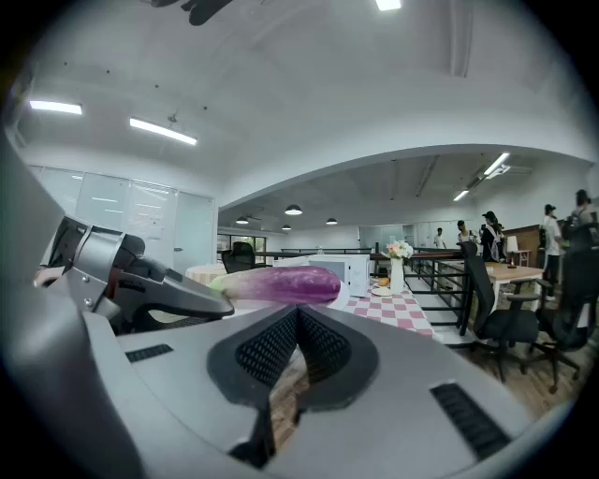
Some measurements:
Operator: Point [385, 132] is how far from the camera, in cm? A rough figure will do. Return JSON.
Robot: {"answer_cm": 135}
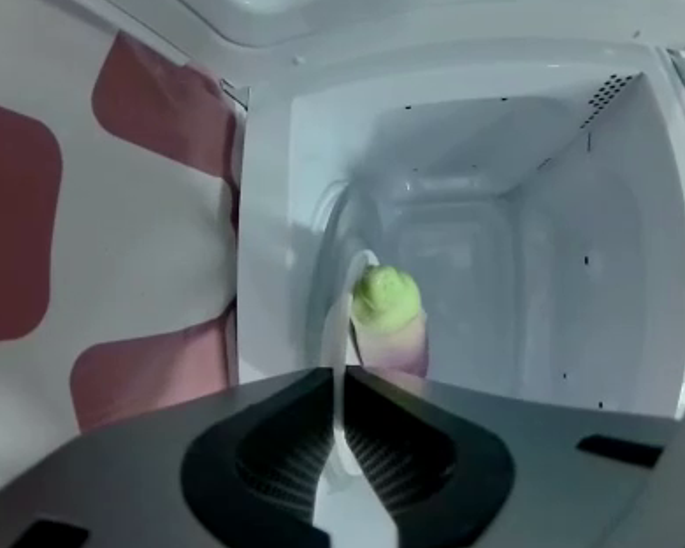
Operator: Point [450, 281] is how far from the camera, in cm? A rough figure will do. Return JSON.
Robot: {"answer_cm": 34}
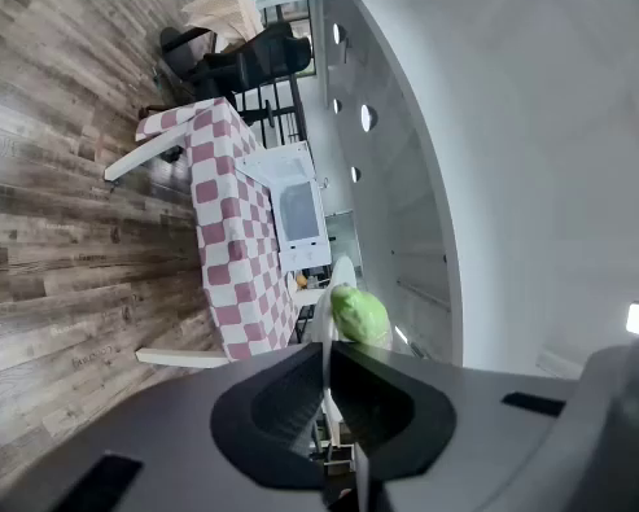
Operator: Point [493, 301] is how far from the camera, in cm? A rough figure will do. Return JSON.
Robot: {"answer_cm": 158}
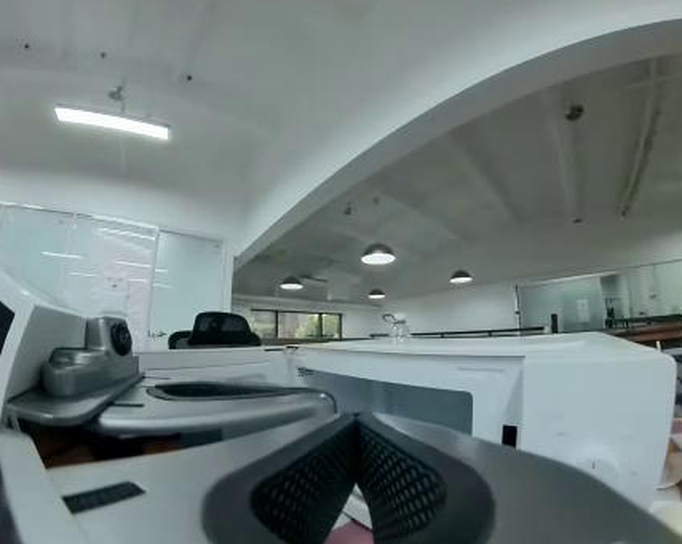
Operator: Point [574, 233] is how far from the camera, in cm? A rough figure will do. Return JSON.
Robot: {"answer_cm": 345}
